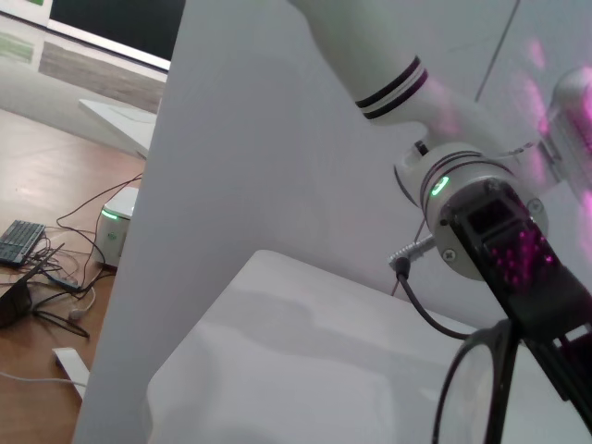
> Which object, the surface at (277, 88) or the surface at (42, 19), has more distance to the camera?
the surface at (42, 19)
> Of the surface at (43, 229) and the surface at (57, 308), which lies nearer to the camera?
the surface at (57, 308)
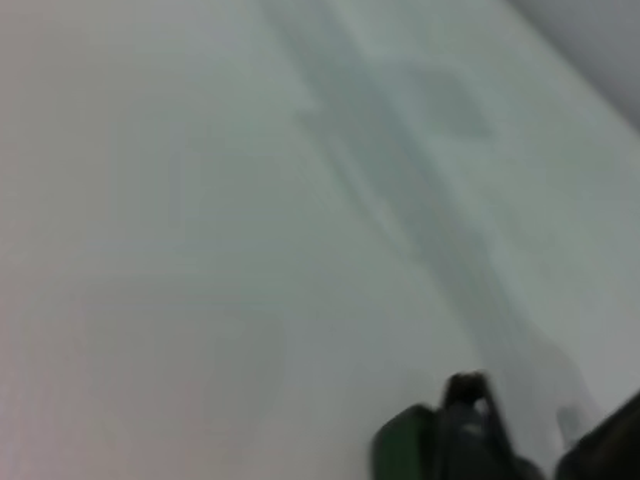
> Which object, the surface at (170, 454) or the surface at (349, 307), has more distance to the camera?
the surface at (349, 307)
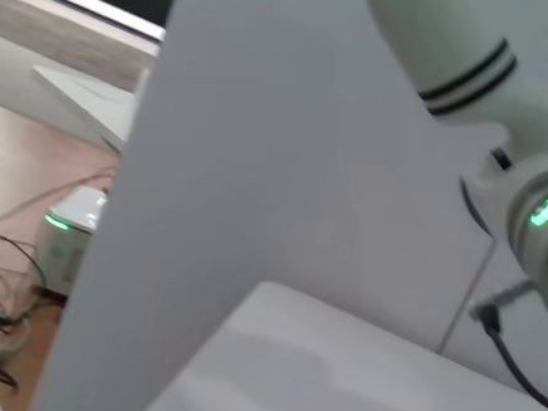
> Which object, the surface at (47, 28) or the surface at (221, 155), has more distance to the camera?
the surface at (47, 28)
